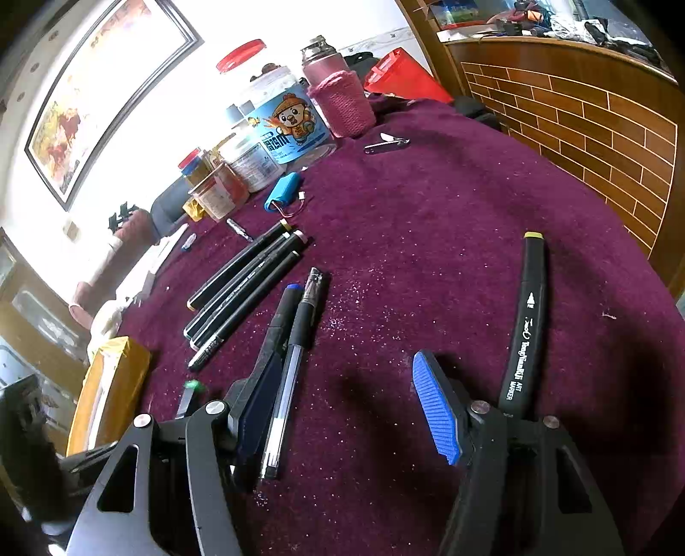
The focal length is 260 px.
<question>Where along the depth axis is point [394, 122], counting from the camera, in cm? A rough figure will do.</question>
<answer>31</answer>
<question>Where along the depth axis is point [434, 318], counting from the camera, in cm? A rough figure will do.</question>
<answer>13</answer>
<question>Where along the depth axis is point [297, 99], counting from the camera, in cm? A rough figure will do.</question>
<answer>29</answer>
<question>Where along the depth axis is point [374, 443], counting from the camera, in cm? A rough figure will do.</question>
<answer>11</answer>
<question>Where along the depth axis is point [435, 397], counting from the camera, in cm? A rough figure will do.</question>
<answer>8</answer>
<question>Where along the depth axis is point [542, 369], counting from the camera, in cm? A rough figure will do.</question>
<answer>9</answer>
